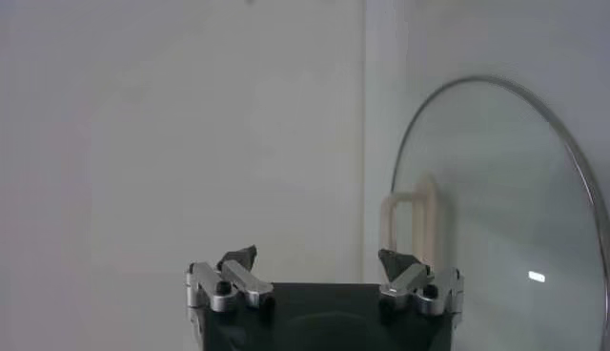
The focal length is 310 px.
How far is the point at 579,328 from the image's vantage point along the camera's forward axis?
169mm

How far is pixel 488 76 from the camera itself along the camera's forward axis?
9.33 inches

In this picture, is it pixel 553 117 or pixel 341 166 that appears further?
pixel 341 166

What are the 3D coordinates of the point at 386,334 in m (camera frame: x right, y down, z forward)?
(0.033, 0.064, 0.127)

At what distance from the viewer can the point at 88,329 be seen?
1.770 ft

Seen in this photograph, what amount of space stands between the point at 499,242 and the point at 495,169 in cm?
5.4

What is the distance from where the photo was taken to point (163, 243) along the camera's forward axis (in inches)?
21.40

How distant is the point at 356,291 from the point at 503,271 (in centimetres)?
13.1

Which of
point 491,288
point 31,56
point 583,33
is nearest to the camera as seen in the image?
point 583,33

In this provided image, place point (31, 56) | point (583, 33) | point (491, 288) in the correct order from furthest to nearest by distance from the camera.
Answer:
point (31, 56)
point (491, 288)
point (583, 33)

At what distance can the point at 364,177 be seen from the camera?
0.555 metres

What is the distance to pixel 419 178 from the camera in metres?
0.347

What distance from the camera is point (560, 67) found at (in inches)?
7.02

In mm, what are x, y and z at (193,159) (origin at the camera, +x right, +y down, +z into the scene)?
(-195, -29, 539)

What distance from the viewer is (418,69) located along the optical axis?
0.348 m

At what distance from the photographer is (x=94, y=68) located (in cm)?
51.3

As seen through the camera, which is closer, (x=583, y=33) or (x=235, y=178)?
(x=583, y=33)

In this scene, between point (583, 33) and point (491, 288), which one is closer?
point (583, 33)

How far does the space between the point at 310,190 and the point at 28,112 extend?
48.2 cm

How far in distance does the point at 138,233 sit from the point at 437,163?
491mm

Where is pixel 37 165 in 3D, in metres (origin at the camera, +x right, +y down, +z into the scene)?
(-0.445, -0.019, 0.513)

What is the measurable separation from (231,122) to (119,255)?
299 millimetres

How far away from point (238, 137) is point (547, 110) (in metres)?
0.444
